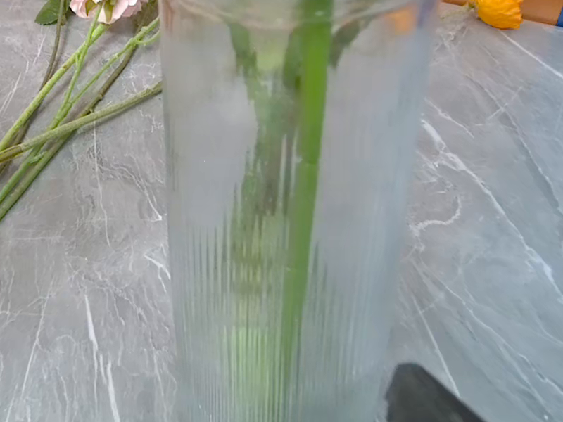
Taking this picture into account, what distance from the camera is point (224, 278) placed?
14.6 centimetres

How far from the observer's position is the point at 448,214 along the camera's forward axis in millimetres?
324

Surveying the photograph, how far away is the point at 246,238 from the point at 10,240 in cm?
22.8

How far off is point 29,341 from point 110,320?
0.045m

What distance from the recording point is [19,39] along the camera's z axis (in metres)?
0.451

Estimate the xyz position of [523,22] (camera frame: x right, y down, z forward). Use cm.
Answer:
(20.9, -16.2, 47.2)

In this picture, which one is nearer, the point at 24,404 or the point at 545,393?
the point at 24,404

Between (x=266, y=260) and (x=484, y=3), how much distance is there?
39.7cm

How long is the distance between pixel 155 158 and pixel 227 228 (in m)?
0.227

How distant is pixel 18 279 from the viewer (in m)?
0.271

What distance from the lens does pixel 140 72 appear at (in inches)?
16.35

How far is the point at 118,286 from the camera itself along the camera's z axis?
27.4cm

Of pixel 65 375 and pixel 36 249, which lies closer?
pixel 65 375

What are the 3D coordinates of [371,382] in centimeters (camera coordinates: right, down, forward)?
(2.9, 5.6, 20.2)

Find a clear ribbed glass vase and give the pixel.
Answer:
[195,162]

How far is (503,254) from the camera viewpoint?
0.308m

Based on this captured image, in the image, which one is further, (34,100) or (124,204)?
(34,100)

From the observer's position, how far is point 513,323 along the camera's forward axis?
28.2cm
